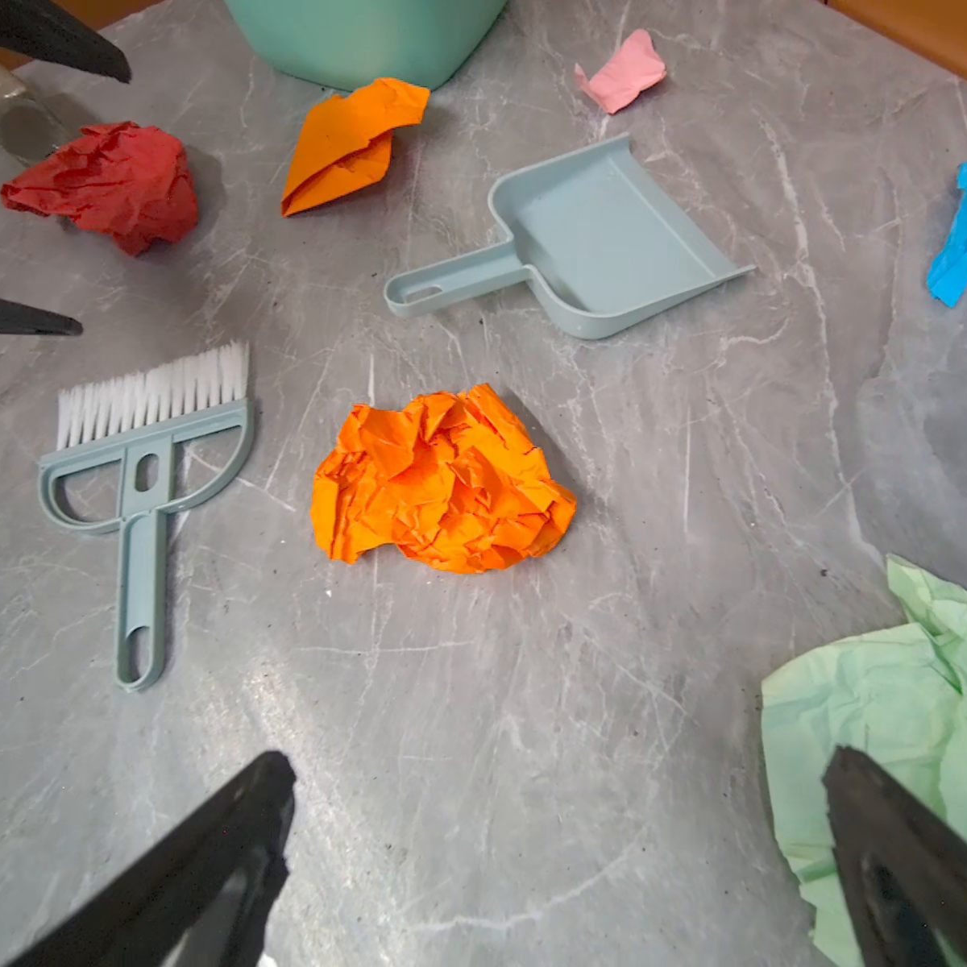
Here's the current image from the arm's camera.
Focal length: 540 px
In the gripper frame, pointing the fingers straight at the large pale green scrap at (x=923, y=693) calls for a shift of 140 mm to the right and 76 mm down.
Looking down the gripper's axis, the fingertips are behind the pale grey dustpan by 283 mm.
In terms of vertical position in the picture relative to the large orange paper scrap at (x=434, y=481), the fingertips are further down.
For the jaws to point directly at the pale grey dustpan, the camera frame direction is up.
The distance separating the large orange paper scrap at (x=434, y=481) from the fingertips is 175 mm.
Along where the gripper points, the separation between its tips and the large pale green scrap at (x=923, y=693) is 83 mm.
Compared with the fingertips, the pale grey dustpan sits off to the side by 33 mm to the right.
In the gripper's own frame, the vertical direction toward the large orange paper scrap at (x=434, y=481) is down.
